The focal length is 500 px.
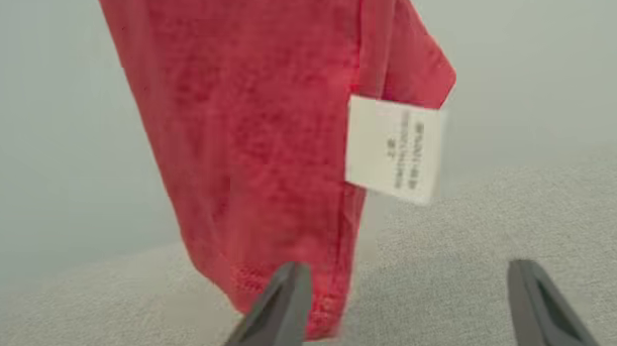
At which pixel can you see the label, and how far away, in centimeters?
[395, 148], 14.2 centimeters

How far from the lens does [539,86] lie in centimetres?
79.2

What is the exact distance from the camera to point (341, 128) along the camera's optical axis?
15.3 centimetres

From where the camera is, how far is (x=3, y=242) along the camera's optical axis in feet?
3.138

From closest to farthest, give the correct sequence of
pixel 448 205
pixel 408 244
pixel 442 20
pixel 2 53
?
pixel 408 244 → pixel 448 205 → pixel 442 20 → pixel 2 53

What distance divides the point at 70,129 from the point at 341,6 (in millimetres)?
830

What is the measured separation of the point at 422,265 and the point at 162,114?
10.09 inches

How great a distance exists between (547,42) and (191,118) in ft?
2.490

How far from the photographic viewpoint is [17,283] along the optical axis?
1.943 ft

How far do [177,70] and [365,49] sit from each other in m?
0.056

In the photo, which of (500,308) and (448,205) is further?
(448,205)

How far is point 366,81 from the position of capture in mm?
148

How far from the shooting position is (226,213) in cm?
17.3

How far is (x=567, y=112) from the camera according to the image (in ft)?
2.629

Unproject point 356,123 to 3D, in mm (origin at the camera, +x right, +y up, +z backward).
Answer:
(15, 14, -149)

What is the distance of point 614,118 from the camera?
2.605 ft

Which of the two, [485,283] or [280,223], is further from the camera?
[485,283]

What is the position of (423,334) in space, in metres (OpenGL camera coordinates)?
(0.071, -0.101, -0.297)
